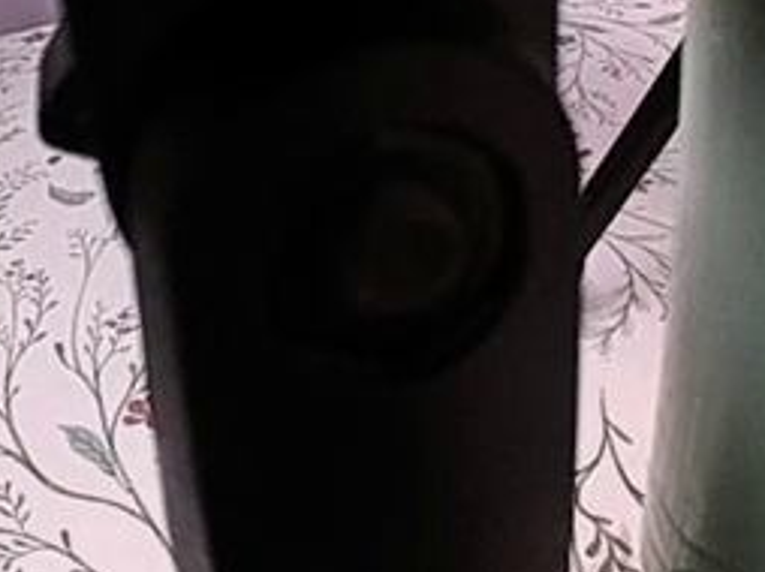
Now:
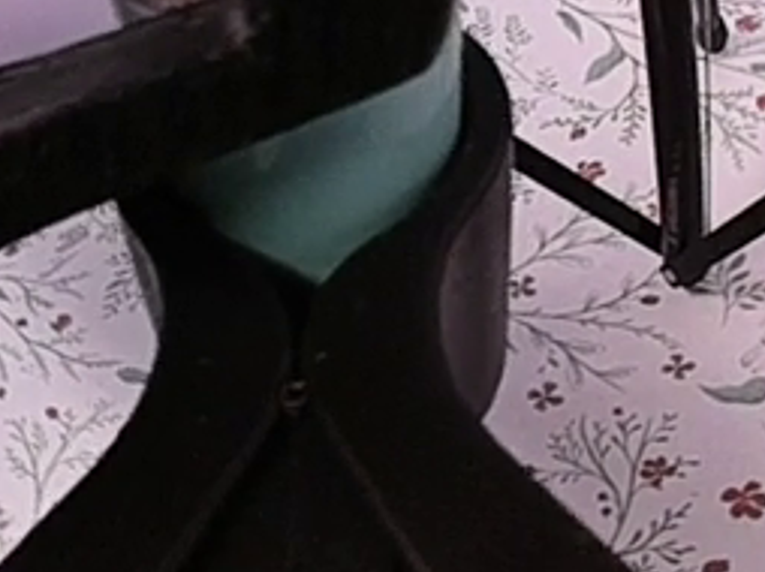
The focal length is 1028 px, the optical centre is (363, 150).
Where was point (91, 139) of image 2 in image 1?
moved
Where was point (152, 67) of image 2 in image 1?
moved
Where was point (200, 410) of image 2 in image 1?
moved
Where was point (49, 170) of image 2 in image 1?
moved
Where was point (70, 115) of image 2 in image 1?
moved
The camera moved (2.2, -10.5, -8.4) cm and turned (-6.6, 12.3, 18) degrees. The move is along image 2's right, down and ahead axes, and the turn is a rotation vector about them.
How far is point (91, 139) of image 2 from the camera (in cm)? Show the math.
Match in image 1: it moved, so can't triangulate
Depth by eye ≈ 7.0 cm
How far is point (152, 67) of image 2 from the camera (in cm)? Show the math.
Match in image 1: it moved, so can't triangulate
Depth by eye ≈ 7.0 cm
